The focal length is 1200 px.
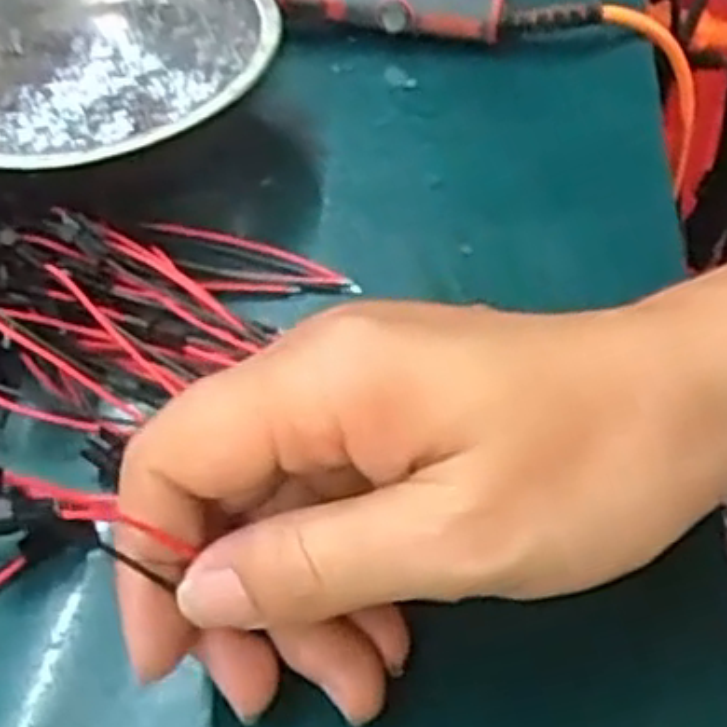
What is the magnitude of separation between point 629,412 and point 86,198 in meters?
0.205

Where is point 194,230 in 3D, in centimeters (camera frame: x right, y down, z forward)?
(-5.2, -4.1, 37.0)

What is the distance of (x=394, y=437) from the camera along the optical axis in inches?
8.69

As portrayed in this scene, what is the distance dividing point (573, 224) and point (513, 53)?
0.088 metres

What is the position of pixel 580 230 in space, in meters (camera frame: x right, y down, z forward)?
(0.068, -0.042, 0.377)

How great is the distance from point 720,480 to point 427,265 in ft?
0.484

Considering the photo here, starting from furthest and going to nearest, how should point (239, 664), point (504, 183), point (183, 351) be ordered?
point (504, 183) > point (183, 351) > point (239, 664)

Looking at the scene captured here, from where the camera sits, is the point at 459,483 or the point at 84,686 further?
the point at 84,686

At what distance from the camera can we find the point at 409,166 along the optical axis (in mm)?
392

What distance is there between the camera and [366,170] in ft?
1.280

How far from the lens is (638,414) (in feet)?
0.736

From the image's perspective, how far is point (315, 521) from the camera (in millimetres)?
226

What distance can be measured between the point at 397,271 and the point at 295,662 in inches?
5.58

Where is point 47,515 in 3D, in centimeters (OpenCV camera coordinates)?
(-7.6, 3.6, 28.6)

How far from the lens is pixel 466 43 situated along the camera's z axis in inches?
17.06

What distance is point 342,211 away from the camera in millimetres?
380

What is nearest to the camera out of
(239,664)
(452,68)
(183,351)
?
(239,664)

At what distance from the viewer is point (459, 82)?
423mm

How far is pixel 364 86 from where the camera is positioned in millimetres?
424

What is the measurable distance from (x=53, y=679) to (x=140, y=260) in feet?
0.421

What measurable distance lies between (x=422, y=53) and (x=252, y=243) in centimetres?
11.5

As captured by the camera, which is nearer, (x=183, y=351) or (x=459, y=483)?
(x=459, y=483)

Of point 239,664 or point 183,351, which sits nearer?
point 239,664
